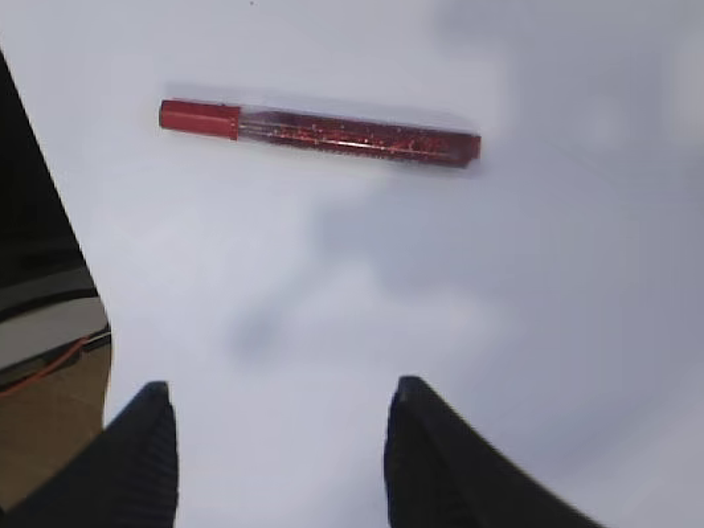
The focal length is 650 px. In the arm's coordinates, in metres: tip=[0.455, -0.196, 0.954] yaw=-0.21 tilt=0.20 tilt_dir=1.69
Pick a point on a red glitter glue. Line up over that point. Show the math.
Red glitter glue: pixel (322, 130)
Going straight down, the gripper lands at: (295, 233)
Error right in the picture ≈ 0.010 m
Error up in the picture ≈ 0.043 m
Picture right, in the arm's axes = (cos(yaw), sin(yaw)) = (cos(-0.21), sin(-0.21)) = (0.978, -0.208)
Picture up, in the arm's axes = (-sin(yaw), cos(yaw)) = (0.208, 0.978)
Move = error right × picture right + error up × picture up = 0.010 × (0.978, -0.208) + 0.043 × (0.208, 0.978) = (0.019, 0.040) m
New position = tip + move = (0.455, -0.196) + (0.019, 0.040) = (0.474, -0.156) m
Distance to move = √(0.019² + 0.040²) = 0.044 m
Lined up before moving (within 0.02 m)? 0.044 ≥ 0.02, so no
